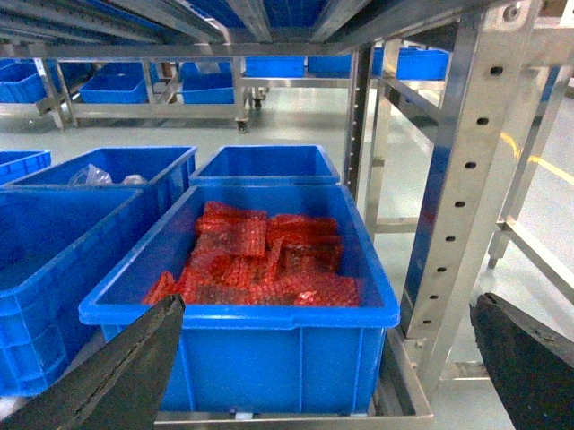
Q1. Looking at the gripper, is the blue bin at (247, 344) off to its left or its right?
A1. left

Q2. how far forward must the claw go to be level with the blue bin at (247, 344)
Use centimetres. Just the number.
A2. 19.9

